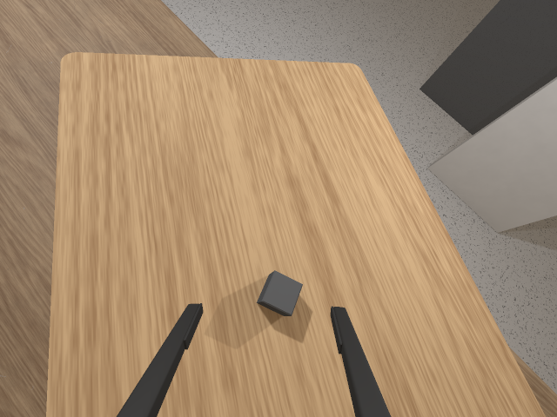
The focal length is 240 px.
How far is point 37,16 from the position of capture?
311mm

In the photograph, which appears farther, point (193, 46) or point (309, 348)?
point (193, 46)

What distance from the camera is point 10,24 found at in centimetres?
29.5

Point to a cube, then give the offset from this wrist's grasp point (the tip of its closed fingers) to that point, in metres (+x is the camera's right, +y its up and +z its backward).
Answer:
[280, 294], offset (0.009, -0.020, -0.079)

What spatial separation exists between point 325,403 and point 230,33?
1.788 meters

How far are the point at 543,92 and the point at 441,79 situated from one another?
2.600 feet

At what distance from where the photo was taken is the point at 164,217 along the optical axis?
24.8cm

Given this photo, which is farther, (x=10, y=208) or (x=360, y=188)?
(x=360, y=188)

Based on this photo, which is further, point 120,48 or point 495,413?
point 120,48

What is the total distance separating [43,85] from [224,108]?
201 millimetres

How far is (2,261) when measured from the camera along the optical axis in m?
0.202

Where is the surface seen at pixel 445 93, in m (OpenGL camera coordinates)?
(1.117, 0.773, -1.620)

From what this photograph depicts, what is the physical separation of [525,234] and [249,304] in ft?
6.052

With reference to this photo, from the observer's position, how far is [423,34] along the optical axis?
6.767ft

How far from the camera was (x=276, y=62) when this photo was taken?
0.386 metres

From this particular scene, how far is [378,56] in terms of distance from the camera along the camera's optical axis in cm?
175.9

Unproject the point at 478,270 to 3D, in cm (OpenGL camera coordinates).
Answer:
(99.3, -30.9, -120.3)

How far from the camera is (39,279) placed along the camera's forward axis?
0.204 m
